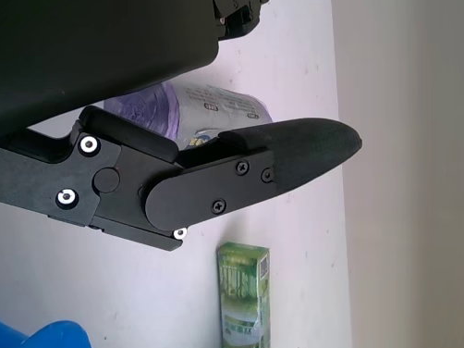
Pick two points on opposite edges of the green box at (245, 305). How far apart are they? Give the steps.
Real span ≈ 3.6 cm
Opposite edges: (220, 305), (269, 305)
Span in the image = 269 - 220 = 49 px
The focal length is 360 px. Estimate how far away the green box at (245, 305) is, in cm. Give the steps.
Distance from the camera = focal length × real span / span in the image = 360 × 3.6 / 49 = 26.4 cm
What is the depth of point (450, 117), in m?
0.421
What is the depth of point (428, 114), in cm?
43.1
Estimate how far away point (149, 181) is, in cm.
8.1
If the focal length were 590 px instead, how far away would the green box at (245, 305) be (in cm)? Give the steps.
Distance from the camera = focal length × real span / span in the image = 590 × 3.6 / 49 = 43.3 cm
